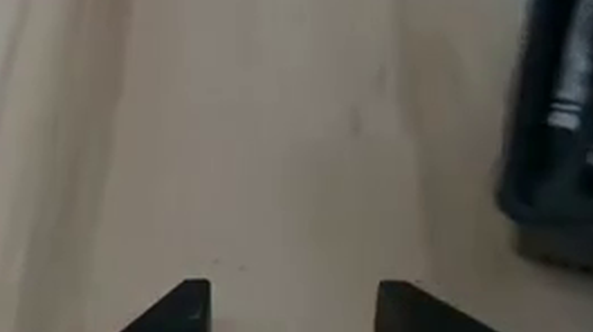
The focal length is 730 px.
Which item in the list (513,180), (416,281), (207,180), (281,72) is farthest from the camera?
(281,72)

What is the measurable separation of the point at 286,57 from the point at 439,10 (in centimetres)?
6.3

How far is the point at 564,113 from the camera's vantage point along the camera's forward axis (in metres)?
0.254

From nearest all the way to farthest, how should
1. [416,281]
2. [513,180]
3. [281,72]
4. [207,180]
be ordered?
[513,180], [416,281], [207,180], [281,72]

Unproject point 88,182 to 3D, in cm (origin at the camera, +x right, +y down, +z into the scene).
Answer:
(-7.8, 0.6, 26.6)

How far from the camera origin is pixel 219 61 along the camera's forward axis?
290 millimetres

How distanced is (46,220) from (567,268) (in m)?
0.179

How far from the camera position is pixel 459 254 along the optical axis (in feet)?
0.793

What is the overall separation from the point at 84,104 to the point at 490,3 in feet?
0.542

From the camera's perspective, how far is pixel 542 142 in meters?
0.252

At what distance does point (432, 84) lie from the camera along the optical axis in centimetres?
27.6

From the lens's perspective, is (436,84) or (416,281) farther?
(436,84)

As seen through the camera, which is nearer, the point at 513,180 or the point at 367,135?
the point at 513,180

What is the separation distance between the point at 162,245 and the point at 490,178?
0.378ft

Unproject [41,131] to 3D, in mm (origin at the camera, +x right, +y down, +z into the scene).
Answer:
(-100, -14, 279)

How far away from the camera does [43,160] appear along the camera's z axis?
10.71 inches

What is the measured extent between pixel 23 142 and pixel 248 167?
0.296ft

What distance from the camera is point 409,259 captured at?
0.793 ft

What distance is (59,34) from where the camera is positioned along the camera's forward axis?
0.996ft

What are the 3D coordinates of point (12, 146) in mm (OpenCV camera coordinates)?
(-111, -8, 276)

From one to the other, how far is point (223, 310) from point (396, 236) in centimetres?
6.3

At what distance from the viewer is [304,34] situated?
29.3 centimetres

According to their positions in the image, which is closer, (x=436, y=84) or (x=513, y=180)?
(x=513, y=180)
